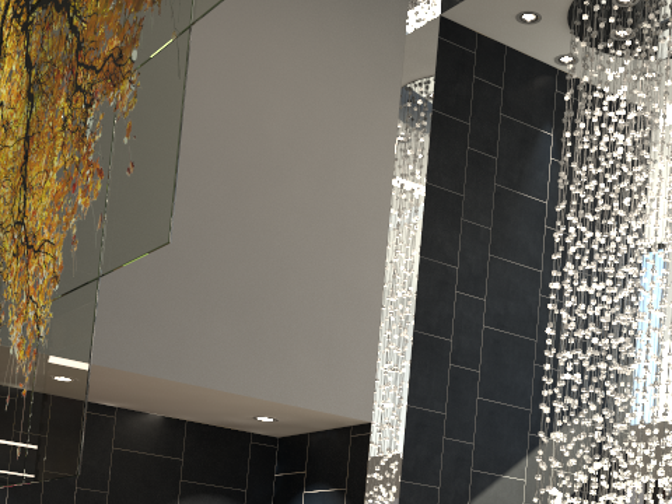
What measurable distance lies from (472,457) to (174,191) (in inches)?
248

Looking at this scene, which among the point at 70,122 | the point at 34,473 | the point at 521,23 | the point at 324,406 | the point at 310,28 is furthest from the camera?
the point at 521,23

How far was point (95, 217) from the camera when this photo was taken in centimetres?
361

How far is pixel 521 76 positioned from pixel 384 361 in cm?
271

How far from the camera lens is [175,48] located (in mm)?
3360

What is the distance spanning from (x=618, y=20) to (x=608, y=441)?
3089 mm

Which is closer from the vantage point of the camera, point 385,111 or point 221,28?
point 221,28

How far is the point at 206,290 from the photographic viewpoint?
8.10m

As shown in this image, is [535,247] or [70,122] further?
[535,247]

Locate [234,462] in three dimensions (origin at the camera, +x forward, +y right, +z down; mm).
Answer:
(9397, -799, 1625)

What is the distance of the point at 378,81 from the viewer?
9273mm

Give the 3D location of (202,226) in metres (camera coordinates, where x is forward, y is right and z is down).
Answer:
(8.19, -0.88, -0.15)

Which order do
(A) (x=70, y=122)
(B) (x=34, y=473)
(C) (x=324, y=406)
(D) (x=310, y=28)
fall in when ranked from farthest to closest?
(D) (x=310, y=28) → (C) (x=324, y=406) → (A) (x=70, y=122) → (B) (x=34, y=473)

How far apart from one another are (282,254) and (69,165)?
4636 millimetres

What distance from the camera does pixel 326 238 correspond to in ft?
28.7

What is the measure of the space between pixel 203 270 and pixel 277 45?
1713 millimetres

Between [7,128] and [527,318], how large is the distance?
5.86 metres

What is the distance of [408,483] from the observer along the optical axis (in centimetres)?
869

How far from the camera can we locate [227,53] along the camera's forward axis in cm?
858

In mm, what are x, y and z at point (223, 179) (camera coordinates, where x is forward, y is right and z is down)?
(8353, -747, -451)

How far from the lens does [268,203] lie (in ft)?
28.0

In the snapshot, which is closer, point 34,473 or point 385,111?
point 34,473

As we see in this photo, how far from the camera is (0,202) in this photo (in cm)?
445
